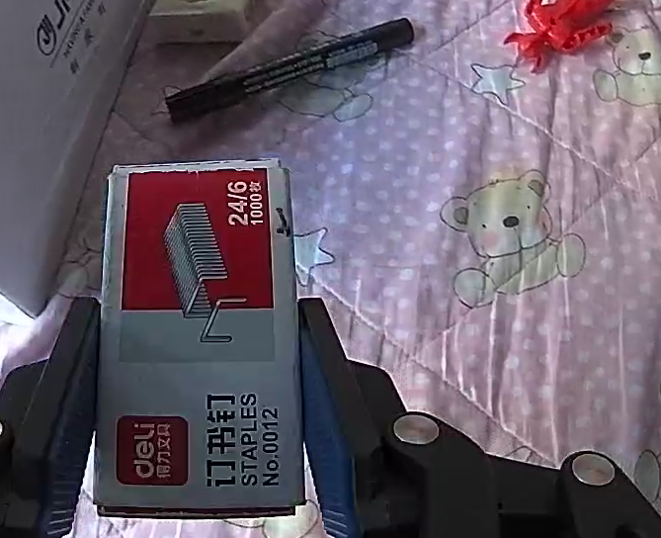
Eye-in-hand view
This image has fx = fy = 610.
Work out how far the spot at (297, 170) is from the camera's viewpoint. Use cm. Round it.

About 27 cm.

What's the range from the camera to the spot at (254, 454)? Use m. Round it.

About 0.11 m.

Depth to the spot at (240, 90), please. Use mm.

About 278 mm.

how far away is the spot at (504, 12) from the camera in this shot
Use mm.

About 310 mm.

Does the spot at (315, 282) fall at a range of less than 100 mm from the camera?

No.

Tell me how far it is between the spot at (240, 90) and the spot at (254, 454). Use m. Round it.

About 0.21 m.

